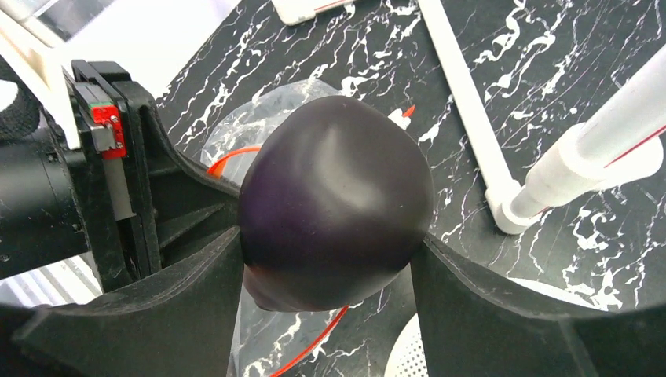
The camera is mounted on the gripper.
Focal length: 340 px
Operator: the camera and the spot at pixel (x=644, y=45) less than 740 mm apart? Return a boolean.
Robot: True
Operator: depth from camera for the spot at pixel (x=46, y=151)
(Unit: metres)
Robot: 0.127 m
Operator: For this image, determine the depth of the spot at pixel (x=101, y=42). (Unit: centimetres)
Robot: 45.1 cm
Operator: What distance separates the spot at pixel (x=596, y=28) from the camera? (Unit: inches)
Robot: 15.7 in
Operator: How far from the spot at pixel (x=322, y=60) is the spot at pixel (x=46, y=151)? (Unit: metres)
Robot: 0.393 m
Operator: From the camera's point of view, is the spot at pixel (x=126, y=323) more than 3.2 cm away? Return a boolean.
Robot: True
